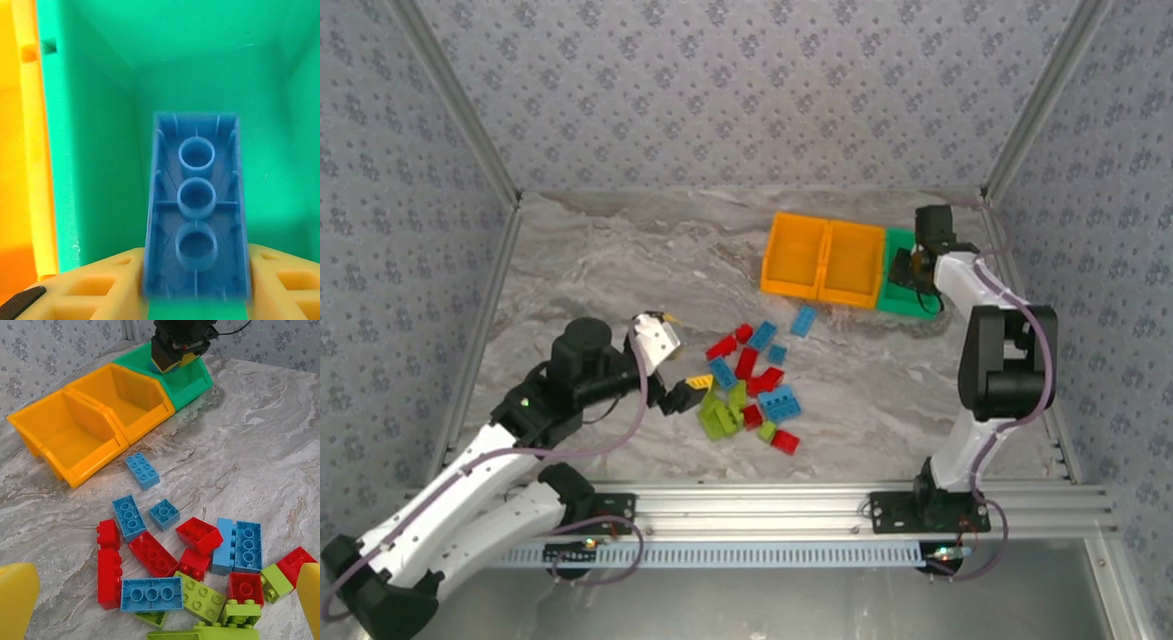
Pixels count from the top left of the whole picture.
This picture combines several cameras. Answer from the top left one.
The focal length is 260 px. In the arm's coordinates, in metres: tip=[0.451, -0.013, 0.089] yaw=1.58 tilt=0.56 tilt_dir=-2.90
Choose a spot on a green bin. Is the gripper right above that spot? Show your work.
Green bin: pixel (298, 133)
Spot straight below the gripper: (195, 258)
Error right in the picture ≈ 0.053 m
Error up in the picture ≈ 0.056 m
Picture right, in the arm's axes = (cos(yaw), sin(yaw)) = (cos(1.58), sin(1.58)) = (-0.009, 1.000)
Picture up, in the arm's axes = (-sin(yaw), cos(yaw)) = (-1.000, -0.009)
Move = error right × picture right + error up × picture up = 0.053 × (-0.009, 1.000) + 0.056 × (-1.000, -0.009) = (-0.056, 0.052) m
Goal = tip + move = (0.451, -0.013) + (-0.056, 0.052) = (0.395, 0.039) m
Distance to move = √((-0.056)² + 0.052²) = 0.076 m
Lined up (within 0.02 m)? 0.076 ≥ 0.02, so no
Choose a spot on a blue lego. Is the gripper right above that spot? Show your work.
Blue lego: pixel (195, 207)
Spot straight below the gripper: (195, 258)
Error right in the picture ≈ 0.000 m
Error up in the picture ≈ 0.019 m
Picture right, in the arm's axes = (cos(yaw), sin(yaw)) = (cos(1.58), sin(1.58)) = (-0.009, 1.000)
Picture up, in the arm's axes = (-sin(yaw), cos(yaw)) = (-1.000, -0.009)
Move = error right × picture right + error up × picture up = 0.000 × (-0.009, 1.000) + 0.019 × (-1.000, -0.009) = (-0.019, 0.000) m
Goal = tip + move = (0.451, -0.013) + (-0.019, 0.000) = (0.432, -0.013) m
Distance to move = √((-0.019)² + 0.000²) = 0.019 m
Lined up (within 0.02 m)? 0.019 < 0.02, so yes
